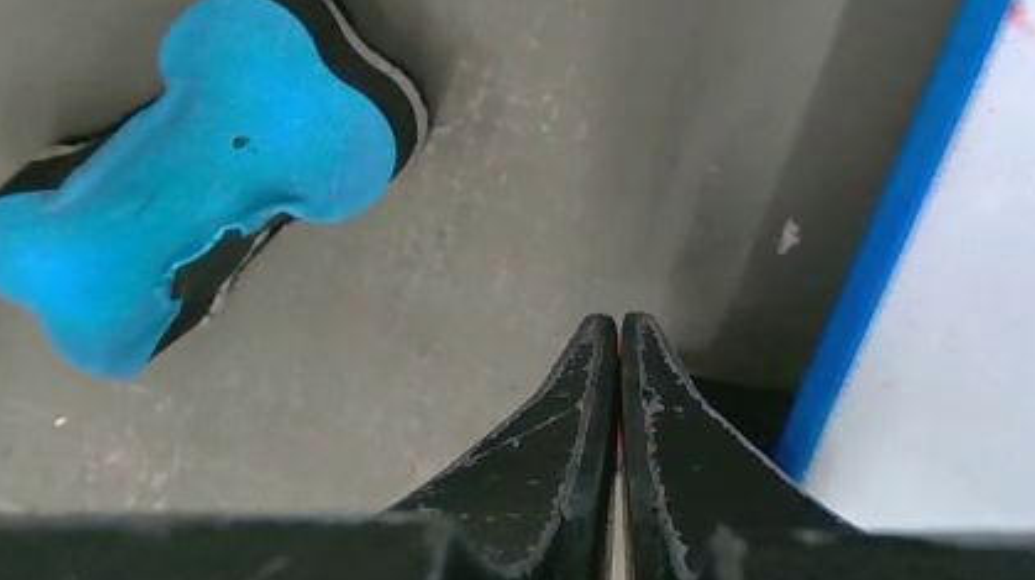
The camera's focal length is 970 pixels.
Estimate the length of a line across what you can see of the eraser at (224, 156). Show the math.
True span ≈ 6.9 cm
Edge pixels: (43, 326), (359, 32)
Span in the image = √((359 − 43)² + (326 − 32)²) = 432 px
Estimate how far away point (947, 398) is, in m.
0.173
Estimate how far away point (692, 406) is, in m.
0.106
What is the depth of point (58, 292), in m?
0.149
